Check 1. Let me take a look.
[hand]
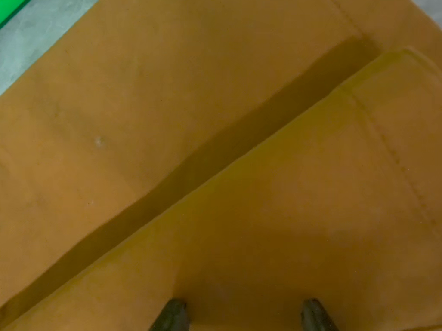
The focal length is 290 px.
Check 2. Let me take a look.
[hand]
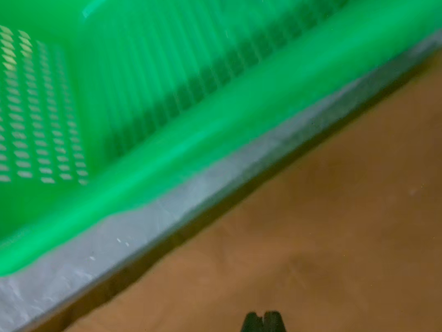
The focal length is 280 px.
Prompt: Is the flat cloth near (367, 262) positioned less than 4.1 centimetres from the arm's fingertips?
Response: No

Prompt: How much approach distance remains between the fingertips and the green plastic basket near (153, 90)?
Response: 16.6 centimetres

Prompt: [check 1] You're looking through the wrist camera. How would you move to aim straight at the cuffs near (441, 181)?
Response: 6.0 centimetres right, 4.1 centimetres up

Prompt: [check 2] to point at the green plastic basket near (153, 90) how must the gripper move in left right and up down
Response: 8.5 centimetres left, 4.0 centimetres up

